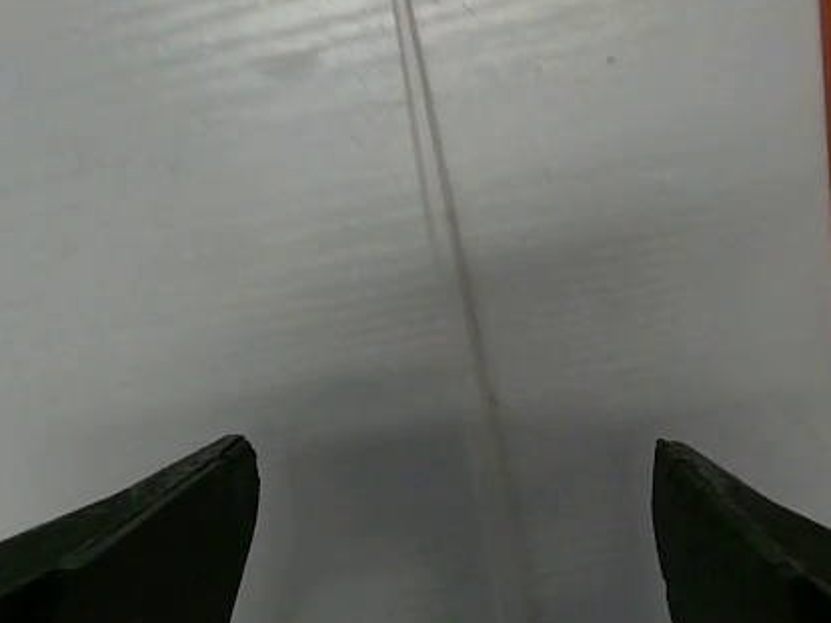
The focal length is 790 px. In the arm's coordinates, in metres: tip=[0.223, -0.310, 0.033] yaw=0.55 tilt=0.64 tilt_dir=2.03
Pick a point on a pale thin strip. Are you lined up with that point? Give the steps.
Pale thin strip: at (491, 469)
Going straight down, the gripper lands at: (448, 423)
Offset right in the picture ≈ 0.010 m
Offset up in the picture ≈ -0.011 m
Picture right, in the arm's axes = (cos(yaw), sin(yaw)) = (cos(0.55), sin(0.55)) = (0.853, 0.523)
Picture up, in the arm's axes = (-sin(yaw), cos(yaw)) = (-0.523, 0.853)
Move = offset right × picture right + offset up × picture up = 0.010 × (0.853, 0.523) + (-0.011) × (-0.523, 0.853) = (0.014, -0.004) m
Goal = tip + move = (0.223, -0.310) + (0.014, -0.004) = (0.237, -0.314) m
Length of the move = √(0.014² + (-0.004)²) = 0.015 m
Lined up (within 0.02 m)? 0.015 < 0.02, so yes
